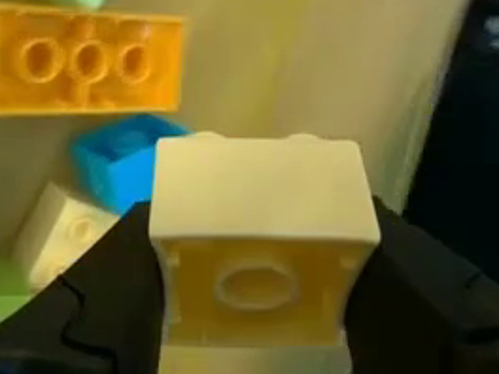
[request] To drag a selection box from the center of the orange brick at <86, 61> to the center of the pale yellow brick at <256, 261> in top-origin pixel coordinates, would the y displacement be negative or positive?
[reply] Positive
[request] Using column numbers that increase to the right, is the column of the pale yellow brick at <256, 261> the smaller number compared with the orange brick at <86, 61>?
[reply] No
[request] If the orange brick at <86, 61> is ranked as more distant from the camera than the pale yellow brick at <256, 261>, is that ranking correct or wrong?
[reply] Correct
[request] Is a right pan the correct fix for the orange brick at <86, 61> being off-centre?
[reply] No
